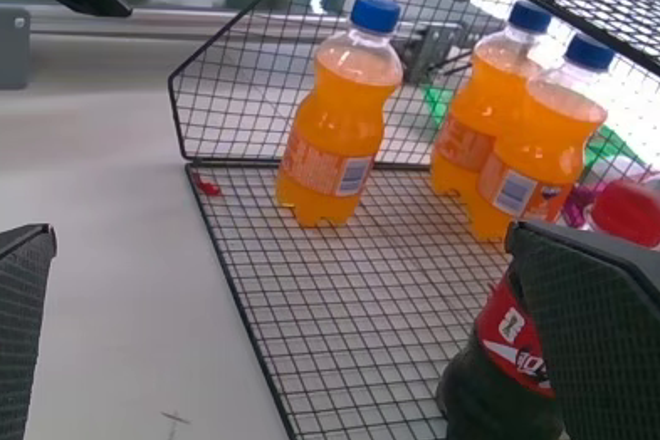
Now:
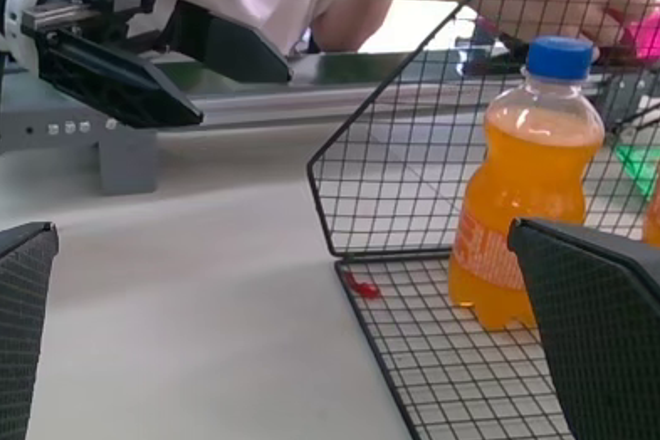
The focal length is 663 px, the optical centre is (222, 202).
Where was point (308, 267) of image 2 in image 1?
[162, 167]
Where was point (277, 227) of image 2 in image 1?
[137, 131]
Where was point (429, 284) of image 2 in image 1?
[261, 187]
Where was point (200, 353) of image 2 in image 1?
[66, 232]
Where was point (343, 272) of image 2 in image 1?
[192, 173]
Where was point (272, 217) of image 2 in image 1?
[133, 122]
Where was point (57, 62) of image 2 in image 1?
moved
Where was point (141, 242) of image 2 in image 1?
[13, 135]
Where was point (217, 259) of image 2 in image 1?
[82, 155]
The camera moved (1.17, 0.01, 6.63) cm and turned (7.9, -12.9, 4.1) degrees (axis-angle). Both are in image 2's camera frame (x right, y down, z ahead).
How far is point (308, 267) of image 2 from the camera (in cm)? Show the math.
Same point in image 1: (162, 167)
Lens distortion: small
Corrected for the turn = (162, 167) rotated by (-7.9, 12.9, -4.1) degrees = (313, 258)
Disparity in y = 258 - 267 = -9 px, too small to triangulate
Depth ~ 42.5 cm
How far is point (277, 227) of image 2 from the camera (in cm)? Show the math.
Same point in image 1: (137, 131)
Lens distortion: small
Corrected for the turn = (137, 131) rotated by (-7.9, 12.9, -4.1) degrees = (286, 224)
Disparity in x = 286 - 277 = 9 px, too small to triangulate
Depth ~ 46.7 cm
